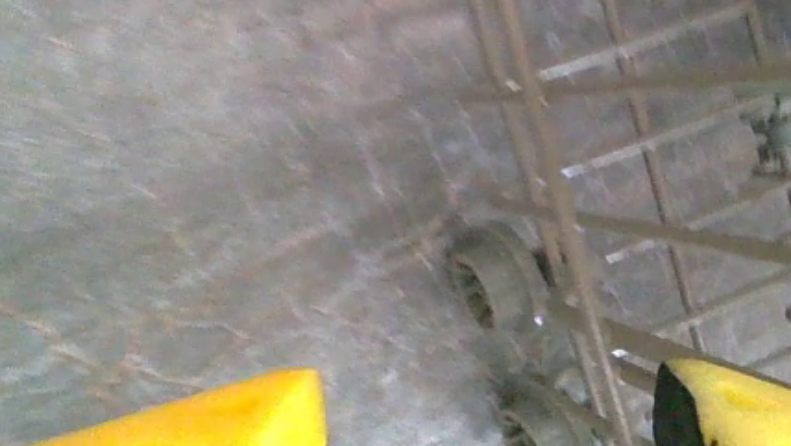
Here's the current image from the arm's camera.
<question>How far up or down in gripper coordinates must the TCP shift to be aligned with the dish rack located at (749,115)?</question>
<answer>Down 5.1cm.</answer>
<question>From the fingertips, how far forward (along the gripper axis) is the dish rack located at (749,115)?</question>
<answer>About 20.1cm.</answer>
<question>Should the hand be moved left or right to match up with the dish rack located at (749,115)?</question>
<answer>Right.</answer>
